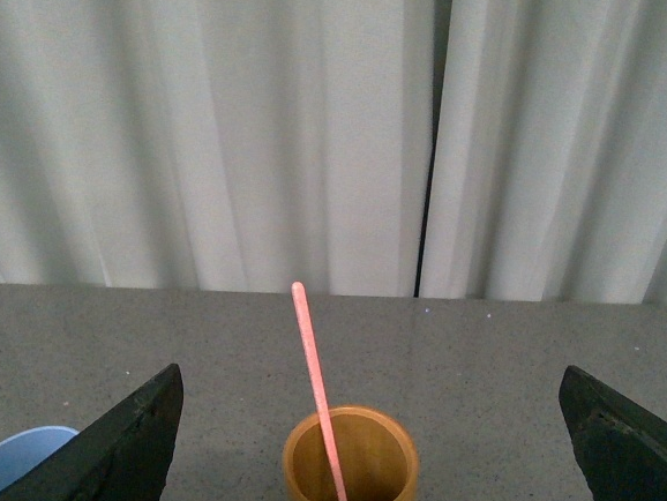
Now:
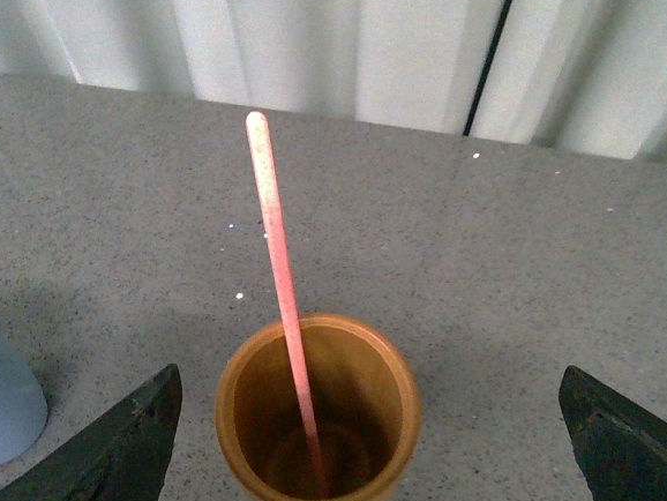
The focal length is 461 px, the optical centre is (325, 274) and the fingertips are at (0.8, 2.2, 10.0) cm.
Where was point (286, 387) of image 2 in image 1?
[321, 473]
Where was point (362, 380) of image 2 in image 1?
[373, 458]
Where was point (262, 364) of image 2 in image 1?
[305, 447]
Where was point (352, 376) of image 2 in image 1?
[366, 458]
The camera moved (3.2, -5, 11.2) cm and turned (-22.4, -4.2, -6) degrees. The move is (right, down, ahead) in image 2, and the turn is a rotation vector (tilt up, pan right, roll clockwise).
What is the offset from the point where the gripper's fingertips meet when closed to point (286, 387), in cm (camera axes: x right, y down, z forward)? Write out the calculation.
Same point in image 1: (321, 473)
Lens distortion: small
Corrected for the turn = (321, 473) rotated by (22.4, 4.2, 6) degrees = (344, 282)
Shift in y = 282 - 387 = -105 px
Pixels from centre = 282 - 274 = 8 px
Depth = (focal length × move down - pixels from centre × move ahead) / shift = (461 × (-5) - 8 × 11.2) / (-105) = (-2305 - 89.6) / (-105) = -2394.6 / (-105) = 22.8 cm
Right of the camera = (x - centre x) × depth / focal length = (286 - 325) × 22.8 / 461 = -1.9 cm
Down from the camera = (y - centre y) × depth / focal length = (387 - 274) × 22.8 / 461 = 5.6 cm
From the fingertips = (right, down, depth) - fingertips = (-1.9, 5.6, 22.8) - (0.8, 2.2, 10.0) = (-2.7, 3.4, 12.8) cm
If I closed now, would that point be between the fingertips? no
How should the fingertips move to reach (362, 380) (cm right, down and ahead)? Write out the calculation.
Same point in image 1: (373, 458)
Lens distortion: small
Corrected for the turn = (373, 458) rotated by (22.4, 4.2, 6) degrees = (394, 275)
Shift in y = 275 - 380 = -105 px
Pixels from centre = 275 - 274 = 1 px
Depth = (focal length × move down - pixels from centre × move ahead) / shift = (461 × (-5) - 1 × 11.2) / (-105) = (-2305 - 11.2) / (-105) = -2316.2 / (-105) = 22.1 cm
Right of the camera = (x - centre x) × depth / focal length = (362 - 325) × 22.1 / 461 = 1.8 cm
Down from the camera = (y - centre y) × depth / focal length = (380 - 274) × 22.1 / 461 = 5.1 cm
From the fingertips = (right, down, depth) - fingertips = (1.8, 5.1, 22.1) - (0.8, 2.2, 10.0) = (1.0, 2.9, 12.1) cm
If I closed now, would that point be between the fingertips? no
